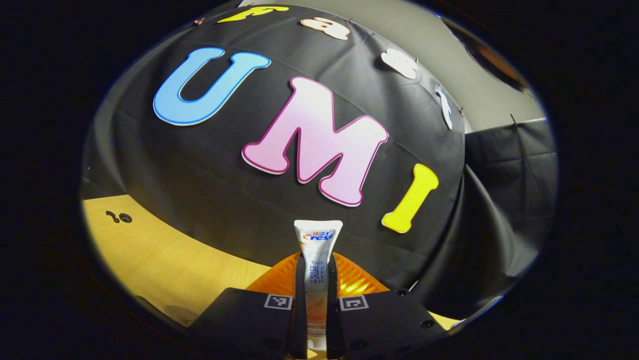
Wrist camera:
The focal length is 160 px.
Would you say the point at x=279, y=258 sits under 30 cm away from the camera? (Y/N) N
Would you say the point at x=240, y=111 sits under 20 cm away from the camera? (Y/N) N
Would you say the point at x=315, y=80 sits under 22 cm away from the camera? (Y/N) N
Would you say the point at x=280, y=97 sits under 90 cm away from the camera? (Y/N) Y
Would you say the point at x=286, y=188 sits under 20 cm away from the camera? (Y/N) N
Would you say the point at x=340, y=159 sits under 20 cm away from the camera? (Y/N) N
